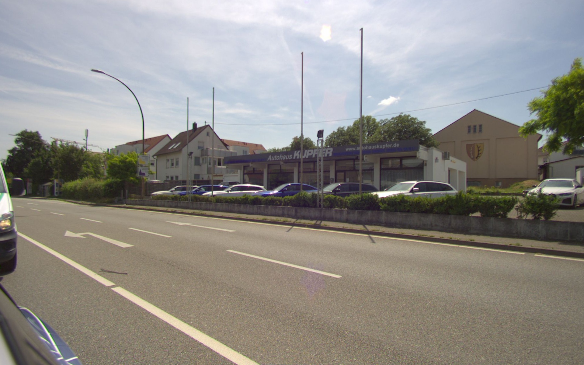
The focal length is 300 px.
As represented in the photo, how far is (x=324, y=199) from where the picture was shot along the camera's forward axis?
481 inches

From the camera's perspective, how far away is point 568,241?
22.8 ft

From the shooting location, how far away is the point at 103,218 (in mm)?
15161

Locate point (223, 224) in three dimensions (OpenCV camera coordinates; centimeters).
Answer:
(-253, 166, 1200)

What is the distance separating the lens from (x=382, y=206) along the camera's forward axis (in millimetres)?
10079

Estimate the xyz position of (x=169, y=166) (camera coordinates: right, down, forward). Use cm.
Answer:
(-2016, -244, 5175)

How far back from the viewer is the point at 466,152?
48534 millimetres

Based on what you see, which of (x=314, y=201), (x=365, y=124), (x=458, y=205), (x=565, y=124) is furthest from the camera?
(x=365, y=124)

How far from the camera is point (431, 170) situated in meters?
20.8

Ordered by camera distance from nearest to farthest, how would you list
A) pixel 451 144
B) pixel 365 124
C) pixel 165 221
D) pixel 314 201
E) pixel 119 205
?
pixel 314 201 < pixel 165 221 < pixel 119 205 < pixel 451 144 < pixel 365 124

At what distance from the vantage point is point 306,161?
25977mm

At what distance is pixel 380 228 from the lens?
9.40 meters

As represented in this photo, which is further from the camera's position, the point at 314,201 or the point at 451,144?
the point at 451,144

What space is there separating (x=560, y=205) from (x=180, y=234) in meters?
10.3

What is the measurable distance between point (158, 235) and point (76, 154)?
55.4 meters

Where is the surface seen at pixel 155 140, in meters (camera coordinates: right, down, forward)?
(-30.86, -9.35, 70.86)

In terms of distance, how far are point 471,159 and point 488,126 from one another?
5.49m

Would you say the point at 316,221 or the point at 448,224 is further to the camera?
the point at 316,221

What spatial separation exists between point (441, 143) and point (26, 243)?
178ft

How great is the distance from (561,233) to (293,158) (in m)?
19.8

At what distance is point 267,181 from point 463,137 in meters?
35.7

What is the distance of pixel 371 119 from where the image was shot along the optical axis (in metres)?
69.2

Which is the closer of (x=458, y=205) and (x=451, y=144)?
(x=458, y=205)
